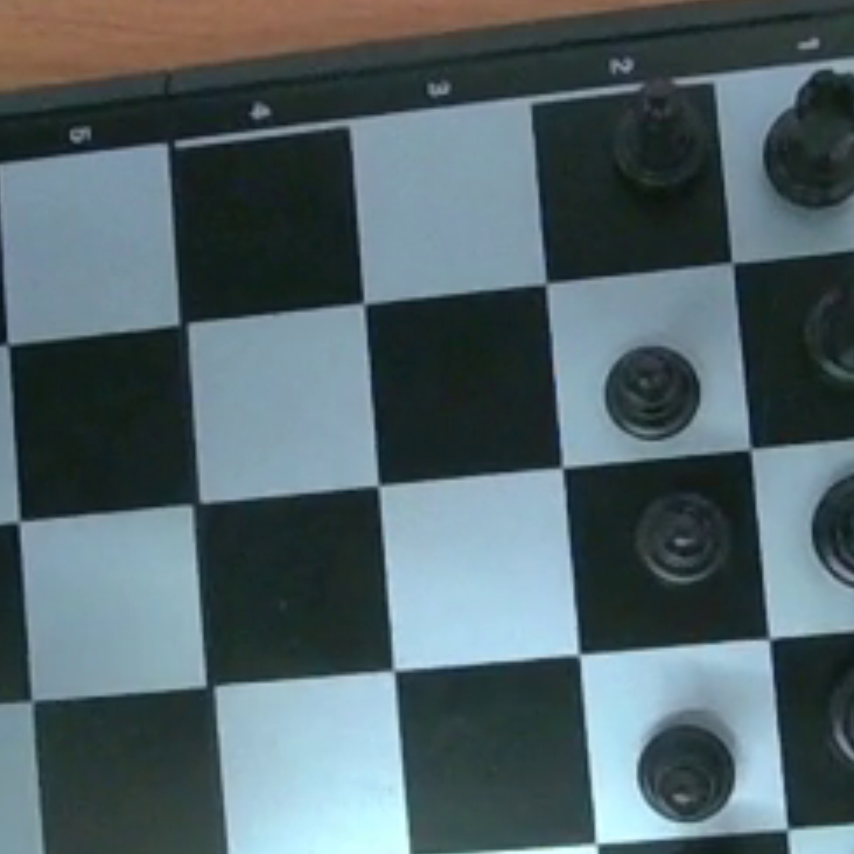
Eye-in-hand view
Give me the width of the white square near [470, 544], please. Use centimeters.
Answer: The width of the white square near [470, 544] is 3.0 cm.
Work out how far the white square near [470, 544] is from the camera's viewpoint. Use centimeters.
Answer: The white square near [470, 544] has a depth from the camera of 23.3 cm.
The white square near [470, 544] from the board near [197, 558], distance (centimeters)?
Answer: The vector from the white square near [470, 544] to the board near [197, 558] has a length of 4.8 cm.
Tell me the distance between the camera and the board near [197, 558]. Use centimeters.
Answer: The camera's distance to the board near [197, 558] comes out to 23.7 cm.
